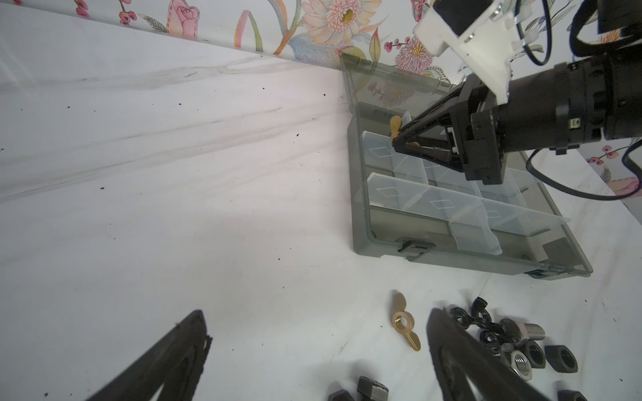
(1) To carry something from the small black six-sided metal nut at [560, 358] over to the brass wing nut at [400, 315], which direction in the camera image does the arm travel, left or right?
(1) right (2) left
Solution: 2
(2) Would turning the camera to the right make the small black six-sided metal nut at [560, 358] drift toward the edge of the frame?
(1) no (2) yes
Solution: 1
